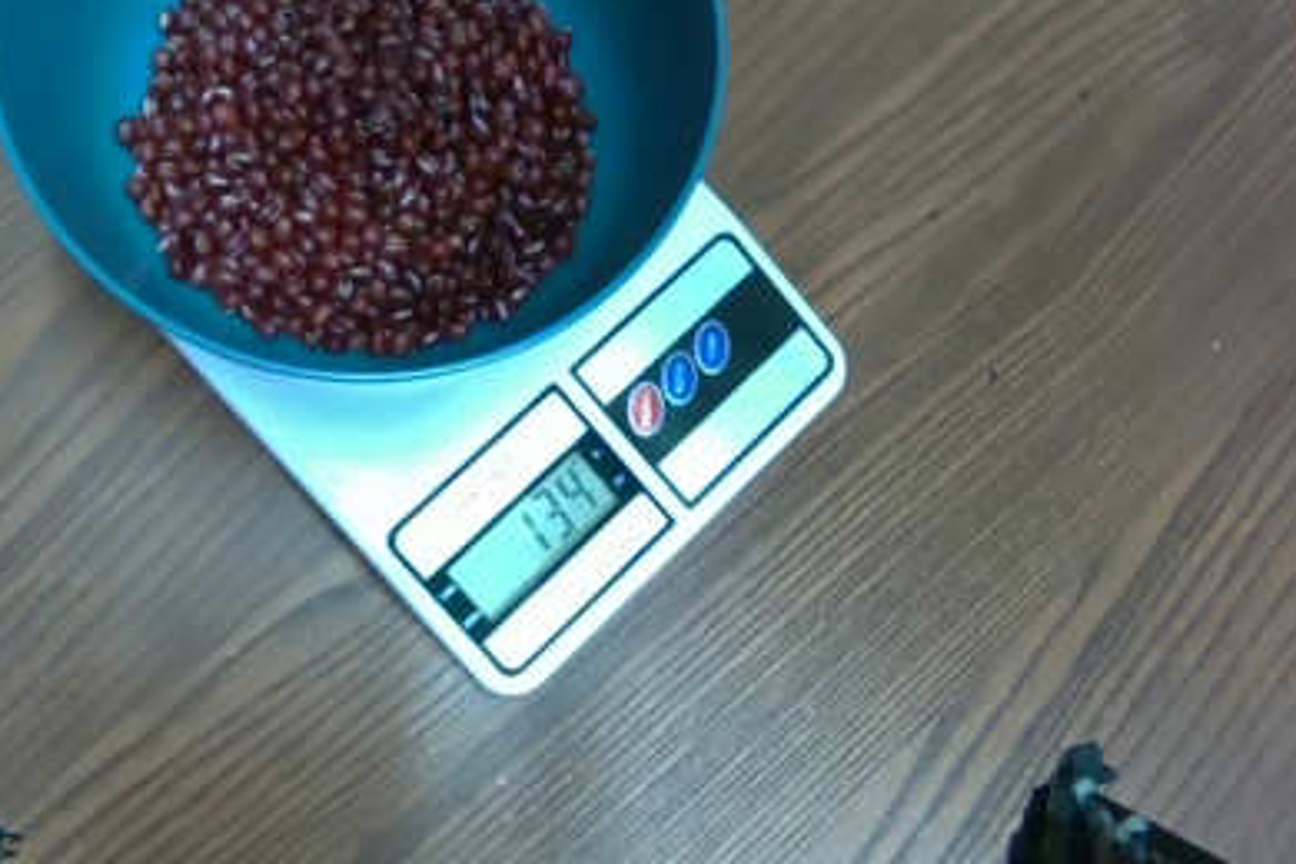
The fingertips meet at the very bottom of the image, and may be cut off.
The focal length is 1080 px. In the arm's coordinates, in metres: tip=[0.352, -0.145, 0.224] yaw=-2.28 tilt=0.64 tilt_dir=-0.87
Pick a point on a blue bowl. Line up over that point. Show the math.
Blue bowl: pixel (71, 21)
Where the gripper would land: (425, 701)
Gap right in the picture: about -0.094 m
Gap up in the picture: about 0.166 m
Picture right, in the arm's axes = (cos(yaw), sin(yaw)) = (cos(-2.28), sin(-2.28)) = (-0.651, -0.759)
Picture up, in the arm's axes = (-sin(yaw), cos(yaw)) = (0.759, -0.651)
Move = gap right * picture right + gap up * picture up = -0.094 * (-0.651, -0.759) + 0.166 * (0.759, -0.651) = (0.187, -0.037) m
Goal = tip + move = (0.352, -0.145) + (0.187, -0.037) = (0.539, -0.182) m
Distance to move = sqrt(0.187^2 + (-0.037)^2) = 0.191 m
Lined up to begin with (within 0.02 m)? 0.191 >= 0.02, so no
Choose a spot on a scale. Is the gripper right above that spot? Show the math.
Scale: pixel (327, 470)
Where the gripper would land: (425, 701)
Gap right in the picture: about -0.030 m
Gap up in the picture: about 0.065 m
Picture right, in the arm's axes = (cos(yaw), sin(yaw)) = (cos(-2.28), sin(-2.28)) = (-0.651, -0.759)
Picture up, in the arm's axes = (-sin(yaw), cos(yaw)) = (0.759, -0.651)
Move = gap right * picture right + gap up * picture up = -0.030 * (-0.651, -0.759) + 0.065 * (0.759, -0.651) = (0.069, -0.020) m
Goal = tip + move = (0.352, -0.145) + (0.069, -0.020) = (0.421, -0.165) m
Distance to move = sqrt(0.069^2 + (-0.020)^2) = 0.072 m
Lined up (within 0.02 m)? 0.072 >= 0.02, so no
